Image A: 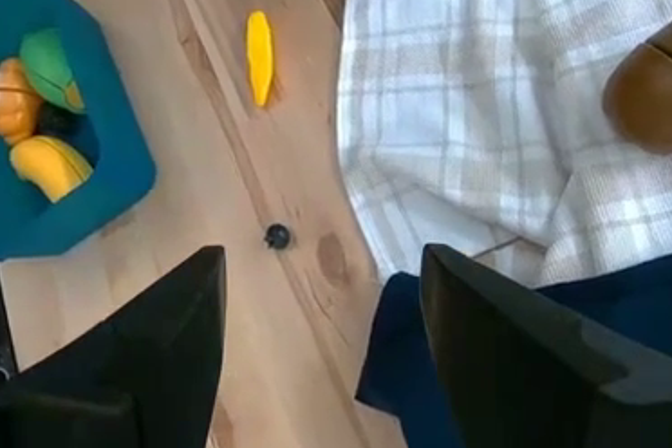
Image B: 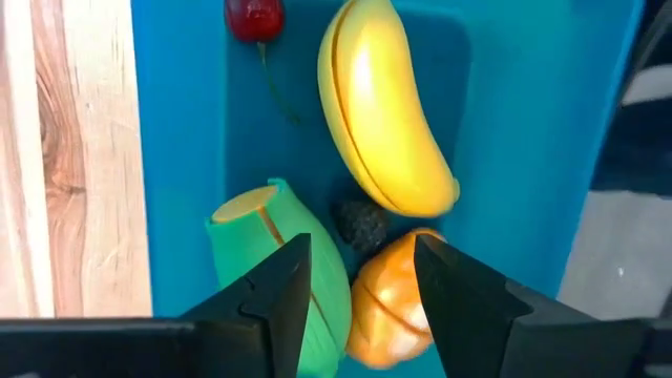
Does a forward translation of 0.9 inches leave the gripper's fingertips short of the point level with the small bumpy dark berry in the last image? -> yes
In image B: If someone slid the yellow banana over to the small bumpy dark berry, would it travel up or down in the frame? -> down
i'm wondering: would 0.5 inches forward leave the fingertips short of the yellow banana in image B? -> yes
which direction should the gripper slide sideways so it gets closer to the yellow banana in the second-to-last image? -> left
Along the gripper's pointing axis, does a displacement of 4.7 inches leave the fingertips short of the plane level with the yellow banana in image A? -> yes
